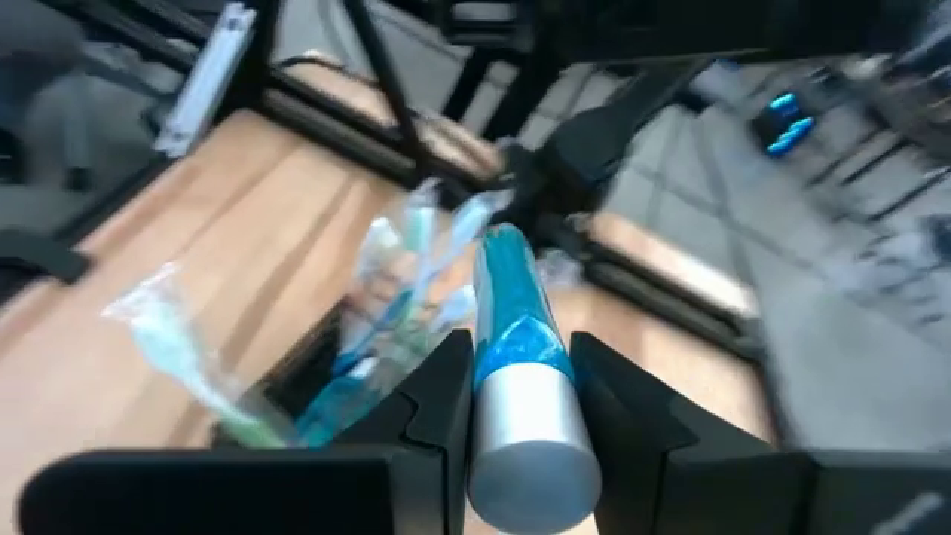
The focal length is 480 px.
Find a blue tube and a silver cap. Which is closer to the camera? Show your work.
Blue tube: at (516, 329), depth ~ 10.2 cm
Silver cap: at (532, 470), depth ~ 7.7 cm
Compare the depths: 7.7 < 10.2
Closer to the camera: silver cap
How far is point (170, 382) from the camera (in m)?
0.328
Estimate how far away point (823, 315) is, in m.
3.017
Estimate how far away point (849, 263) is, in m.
3.733
